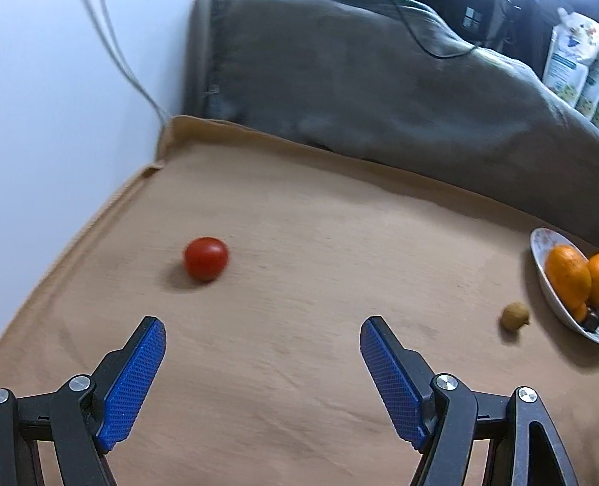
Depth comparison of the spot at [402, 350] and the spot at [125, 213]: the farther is the spot at [125, 213].
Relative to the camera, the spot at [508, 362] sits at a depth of 20.4 cm.
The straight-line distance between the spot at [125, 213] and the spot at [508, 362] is 36.0 cm.
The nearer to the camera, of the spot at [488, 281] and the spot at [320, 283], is the spot at [320, 283].
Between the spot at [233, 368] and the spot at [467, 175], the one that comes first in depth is the spot at [233, 368].
